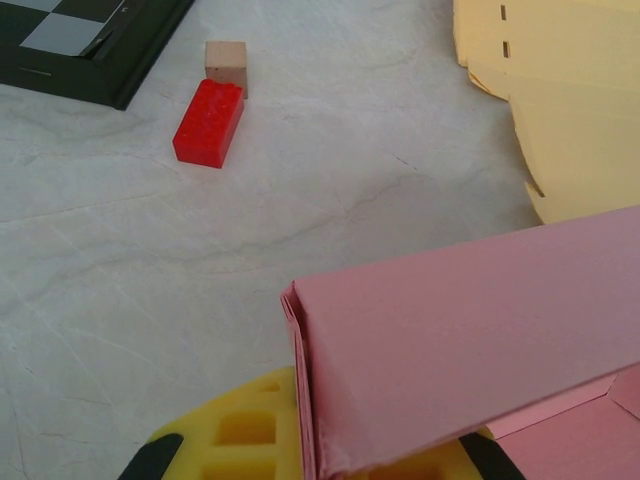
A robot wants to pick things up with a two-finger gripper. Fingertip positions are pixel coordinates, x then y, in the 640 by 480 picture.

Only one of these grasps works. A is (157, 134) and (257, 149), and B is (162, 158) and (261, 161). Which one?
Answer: A

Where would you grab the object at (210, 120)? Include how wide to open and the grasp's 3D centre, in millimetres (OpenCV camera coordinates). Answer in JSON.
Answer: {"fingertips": [[185, 103], [255, 114]], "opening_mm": 53, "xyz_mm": [-70, -99, 292]}

